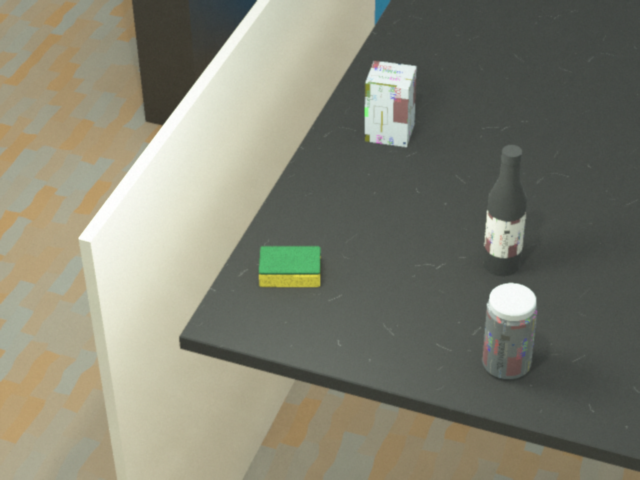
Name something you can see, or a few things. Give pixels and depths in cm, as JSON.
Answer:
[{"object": "jar", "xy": [509, 331], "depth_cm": 213.1}, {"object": "bottle", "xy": [506, 217], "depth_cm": 229.2}]

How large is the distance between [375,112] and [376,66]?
0.081 metres

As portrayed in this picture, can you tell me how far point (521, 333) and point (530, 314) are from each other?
1.26 inches

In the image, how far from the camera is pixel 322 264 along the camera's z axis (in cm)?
240.0

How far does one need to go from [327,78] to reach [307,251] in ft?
2.778

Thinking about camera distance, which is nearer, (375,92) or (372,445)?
(375,92)

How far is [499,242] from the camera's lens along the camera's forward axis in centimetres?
232.8

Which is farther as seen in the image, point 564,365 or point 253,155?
point 253,155

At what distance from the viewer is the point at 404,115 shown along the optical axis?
258.5 centimetres

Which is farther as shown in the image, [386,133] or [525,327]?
[386,133]

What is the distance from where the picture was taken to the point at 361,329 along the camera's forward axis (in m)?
2.287

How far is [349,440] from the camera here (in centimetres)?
329.4

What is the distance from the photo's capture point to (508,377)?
2.194m

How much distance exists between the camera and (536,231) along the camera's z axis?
2.455 metres

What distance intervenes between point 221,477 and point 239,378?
0.707 feet

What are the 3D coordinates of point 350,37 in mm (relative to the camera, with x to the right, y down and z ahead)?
(67, -442, 3232)

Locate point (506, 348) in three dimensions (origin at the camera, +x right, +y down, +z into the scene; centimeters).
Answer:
(27.2, 15.8, 215.5)

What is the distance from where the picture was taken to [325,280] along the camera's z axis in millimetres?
2371
